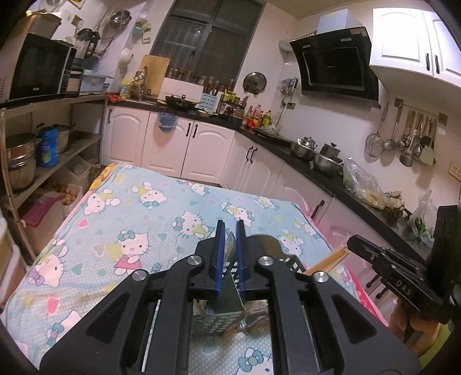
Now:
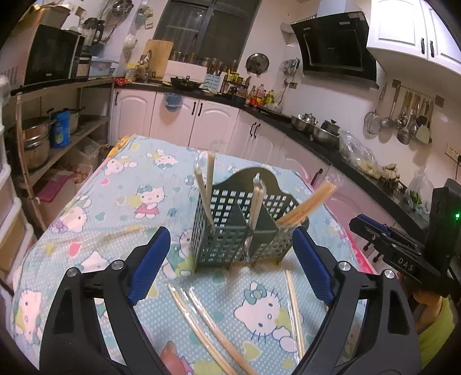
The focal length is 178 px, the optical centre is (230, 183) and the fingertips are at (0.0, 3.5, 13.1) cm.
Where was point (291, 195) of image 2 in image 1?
[295, 256]
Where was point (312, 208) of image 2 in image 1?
[326, 267]
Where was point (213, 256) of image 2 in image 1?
[204, 329]
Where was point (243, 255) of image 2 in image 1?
[238, 324]
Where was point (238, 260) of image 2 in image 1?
[233, 328]
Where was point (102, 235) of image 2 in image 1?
[79, 295]
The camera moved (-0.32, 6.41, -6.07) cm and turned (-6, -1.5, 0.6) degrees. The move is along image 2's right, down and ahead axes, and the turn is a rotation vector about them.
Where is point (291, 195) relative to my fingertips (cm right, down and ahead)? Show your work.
Match in image 1: (295, 256)
Lens distortion: too large to triangulate
Depth by eye: about 31.7 cm
Right of the camera: about 11.3 cm
Down from the camera: about 2.2 cm
From the fingertips = (right, down, depth) - fingertips = (11.3, 2.2, 31.7) - (0.0, 3.5, 13.1) = (11.3, -1.3, 18.6) cm
Between the fingers? no
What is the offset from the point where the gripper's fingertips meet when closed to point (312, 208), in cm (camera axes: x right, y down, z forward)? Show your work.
Match in image 1: (326, 267)
Lens distortion: too large to triangulate
Depth by eye: about 26.5 cm
Right of the camera: about 13.4 cm
Down from the camera: about 4.0 cm
From the fingertips = (right, down, depth) - fingertips = (13.4, 4.0, 26.5) - (0.0, 3.5, 13.1) = (13.4, 0.5, 13.4) cm
Between the fingers? no
